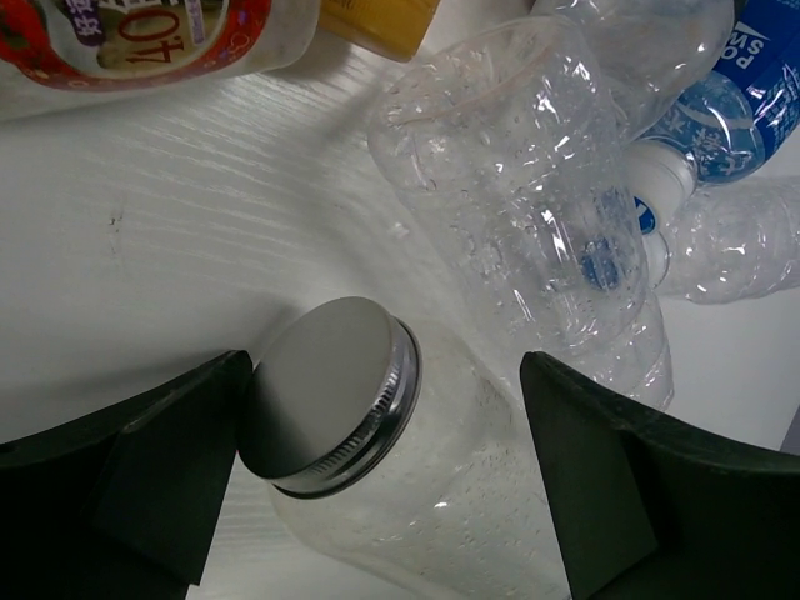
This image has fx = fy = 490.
The blue label at <759, 59>, when compared with the bottle at <359, 424> in the photo, sits on the right.
The translation of the red label at <109, 44> that puts it where the bottle at <359, 424> is, in camera coordinates, is 1.4 in right, 2.7 in down and 1.4 in forward.
Compared with the blue label at <759, 59>, the bottle at <359, 424> is, in distance from the camera, closer.
In this shot, the vertical image direction of the bottle at <359, 424> with respect to the blue label at <759, 59> is down.
